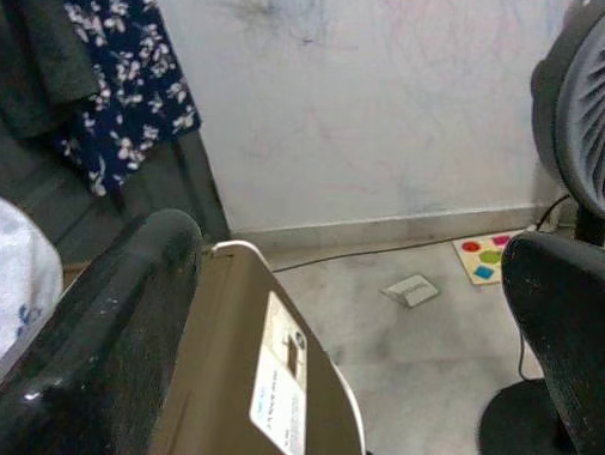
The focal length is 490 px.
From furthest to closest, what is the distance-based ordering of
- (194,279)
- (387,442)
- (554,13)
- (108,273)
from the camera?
(554,13)
(387,442)
(194,279)
(108,273)

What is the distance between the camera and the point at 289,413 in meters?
0.29

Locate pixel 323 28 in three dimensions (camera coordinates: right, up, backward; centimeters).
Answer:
(5.0, 48.1, -115.8)

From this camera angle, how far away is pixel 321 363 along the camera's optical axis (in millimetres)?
369

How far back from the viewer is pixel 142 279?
7.2 cm

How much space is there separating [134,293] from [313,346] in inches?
12.26

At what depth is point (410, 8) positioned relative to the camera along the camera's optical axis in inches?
43.84

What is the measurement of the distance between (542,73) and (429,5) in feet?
2.36

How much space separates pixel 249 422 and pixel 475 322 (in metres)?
0.97

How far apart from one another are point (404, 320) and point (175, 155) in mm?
684

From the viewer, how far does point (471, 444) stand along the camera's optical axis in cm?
88.4

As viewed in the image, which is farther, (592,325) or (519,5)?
(519,5)

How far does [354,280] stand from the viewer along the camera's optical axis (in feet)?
4.24

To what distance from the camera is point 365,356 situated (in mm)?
1086

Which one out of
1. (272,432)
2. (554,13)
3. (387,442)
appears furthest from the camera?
(554,13)

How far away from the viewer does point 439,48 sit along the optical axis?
45.23 inches

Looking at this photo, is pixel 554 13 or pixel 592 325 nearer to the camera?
pixel 592 325

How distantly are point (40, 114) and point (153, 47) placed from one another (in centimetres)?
34.3

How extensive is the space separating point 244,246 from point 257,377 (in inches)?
3.77

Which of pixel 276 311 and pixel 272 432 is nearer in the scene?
pixel 272 432

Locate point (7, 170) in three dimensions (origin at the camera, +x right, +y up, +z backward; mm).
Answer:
(-418, 81, -703)

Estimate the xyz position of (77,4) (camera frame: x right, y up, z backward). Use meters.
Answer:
(-0.372, 0.369, -0.805)

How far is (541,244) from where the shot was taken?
0.298 ft
